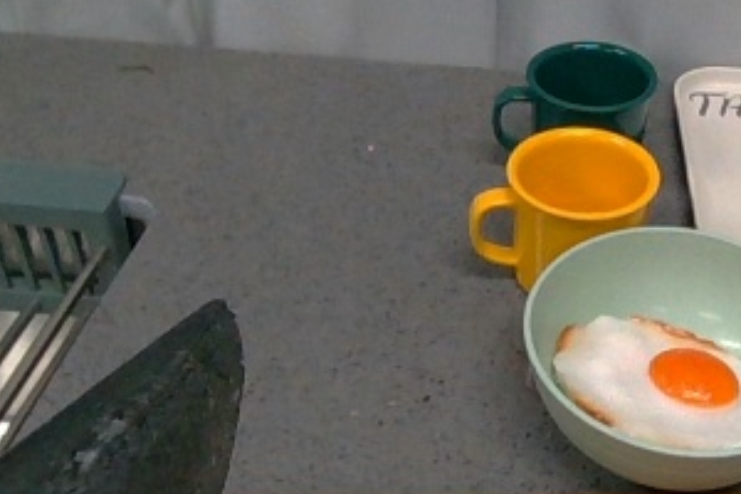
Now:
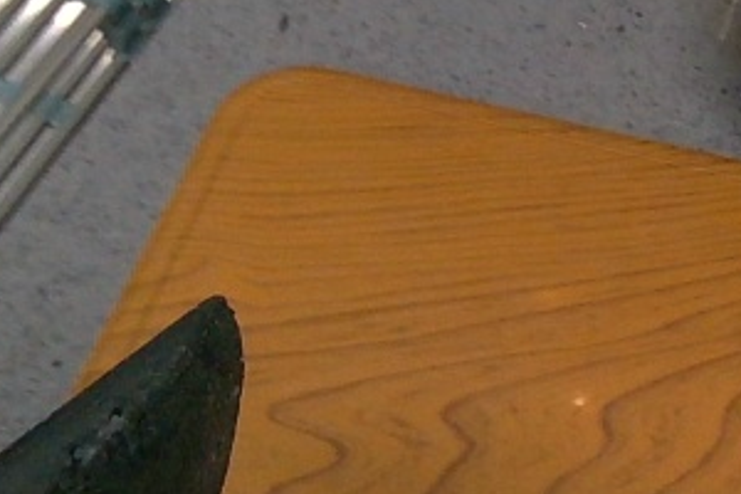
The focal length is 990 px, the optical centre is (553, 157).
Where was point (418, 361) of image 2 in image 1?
out of view
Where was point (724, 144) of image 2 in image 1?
[536, 485]
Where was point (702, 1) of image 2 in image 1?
[495, 357]
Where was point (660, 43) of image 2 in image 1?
[463, 404]
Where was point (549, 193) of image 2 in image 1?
out of view
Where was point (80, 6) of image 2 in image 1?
out of view
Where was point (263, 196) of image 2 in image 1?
out of view
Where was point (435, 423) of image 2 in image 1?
out of view
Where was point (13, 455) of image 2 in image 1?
on the gripper
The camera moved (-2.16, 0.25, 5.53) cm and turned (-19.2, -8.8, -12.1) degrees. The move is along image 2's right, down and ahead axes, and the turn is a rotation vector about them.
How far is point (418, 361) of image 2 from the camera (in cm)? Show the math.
In image 1: out of view, so can't triangulate
Depth by eye ≈ 30.6 cm
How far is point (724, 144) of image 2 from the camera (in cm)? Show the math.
In image 1: (536, 485)
Lens distortion: small
With the camera's turn undone = (536, 485) rotated by (19.2, 8.8, 12.1) degrees = (655, 150)
Parallax in x = 655 - 724 = -69 px
Pixels from centre = 655 - 553 = 102 px
Depth = (focal length × move right - pixels from centre × move ahead) / parallax = (990 × (-2.16) - 102 × 5.53) / (-69) = (-2138.4 - 564.06) / (-69) = -2702.46 / (-69) = 39.2 cm
